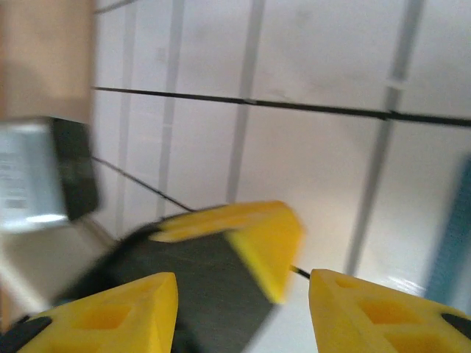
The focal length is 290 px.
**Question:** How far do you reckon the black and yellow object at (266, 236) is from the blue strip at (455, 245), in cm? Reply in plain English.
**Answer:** 8.0 centimetres

